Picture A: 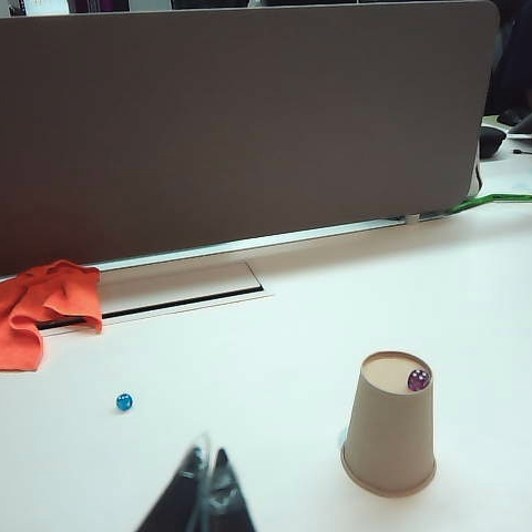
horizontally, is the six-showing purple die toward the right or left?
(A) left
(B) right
B
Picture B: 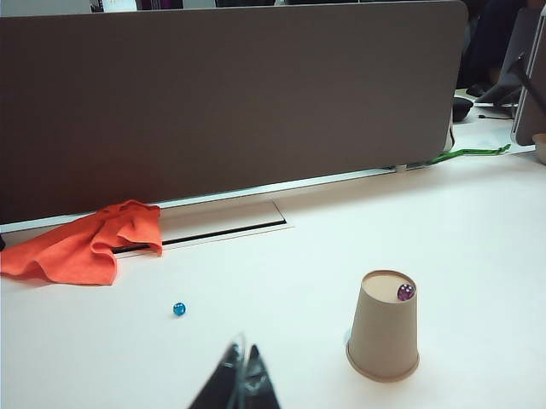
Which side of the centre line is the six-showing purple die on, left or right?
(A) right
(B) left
A
